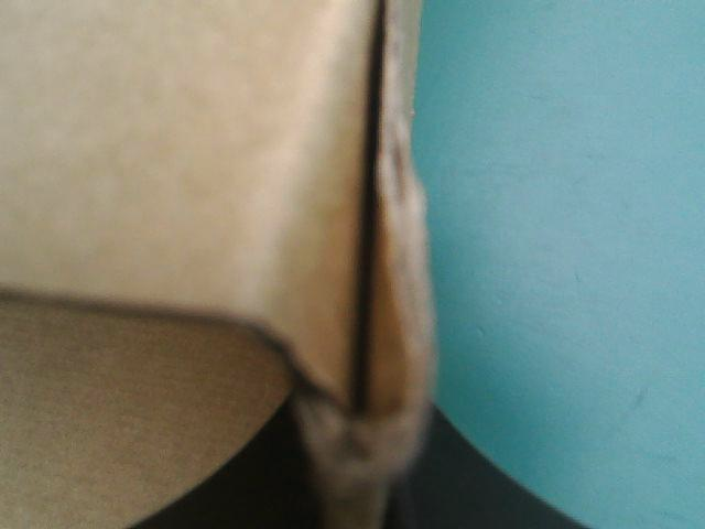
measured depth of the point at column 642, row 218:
234 mm
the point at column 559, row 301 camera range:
238 mm
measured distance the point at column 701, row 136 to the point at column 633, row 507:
156 mm
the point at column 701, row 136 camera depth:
234 mm
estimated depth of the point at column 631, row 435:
224 mm
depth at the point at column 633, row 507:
221 mm
